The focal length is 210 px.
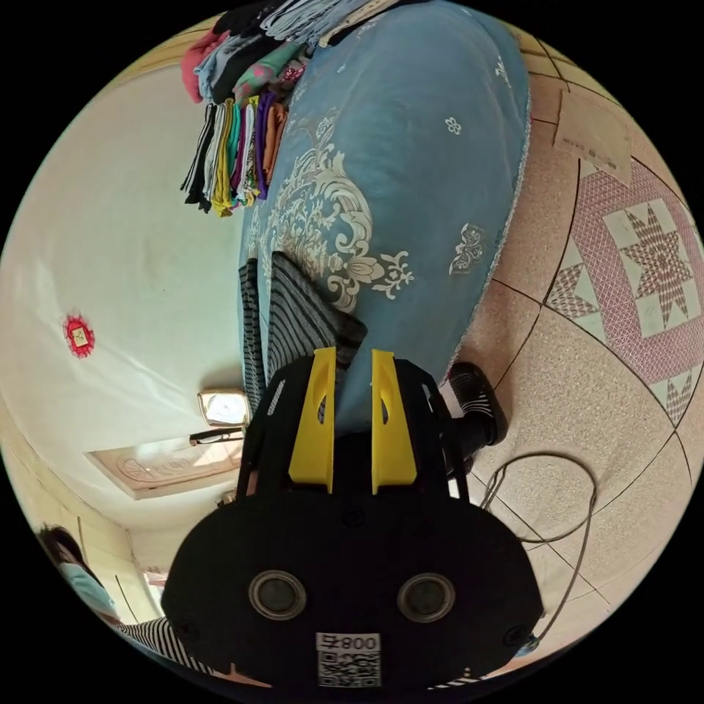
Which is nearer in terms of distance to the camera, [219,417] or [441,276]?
[441,276]

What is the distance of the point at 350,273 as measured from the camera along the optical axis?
23.5 cm

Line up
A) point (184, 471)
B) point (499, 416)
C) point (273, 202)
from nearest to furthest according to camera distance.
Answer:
point (273, 202)
point (499, 416)
point (184, 471)

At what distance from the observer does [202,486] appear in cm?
189.6

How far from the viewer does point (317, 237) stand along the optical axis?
26.4 centimetres

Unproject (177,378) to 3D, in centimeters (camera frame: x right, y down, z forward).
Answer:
(-125.1, 14.7, 113.0)

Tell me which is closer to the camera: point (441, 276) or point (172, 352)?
point (441, 276)

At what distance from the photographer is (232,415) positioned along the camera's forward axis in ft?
4.88

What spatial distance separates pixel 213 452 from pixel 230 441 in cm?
30.0

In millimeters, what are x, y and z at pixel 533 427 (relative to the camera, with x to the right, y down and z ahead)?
(609, 240, 512)

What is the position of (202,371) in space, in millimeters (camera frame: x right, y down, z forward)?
(-1083, 101, 1231)

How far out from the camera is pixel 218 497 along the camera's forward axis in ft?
7.06

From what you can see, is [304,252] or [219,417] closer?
[304,252]

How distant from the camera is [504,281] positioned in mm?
528

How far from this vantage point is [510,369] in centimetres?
56.8

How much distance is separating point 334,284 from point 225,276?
1.11m

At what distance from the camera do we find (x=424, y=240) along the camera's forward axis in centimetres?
22.4

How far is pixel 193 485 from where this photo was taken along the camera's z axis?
184.4 centimetres

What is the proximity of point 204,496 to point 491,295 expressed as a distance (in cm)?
358.1

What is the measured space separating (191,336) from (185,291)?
30.3 centimetres

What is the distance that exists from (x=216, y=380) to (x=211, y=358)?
20.7cm

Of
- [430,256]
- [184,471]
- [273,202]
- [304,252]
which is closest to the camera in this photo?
[430,256]

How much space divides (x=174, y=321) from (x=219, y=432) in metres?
1.13
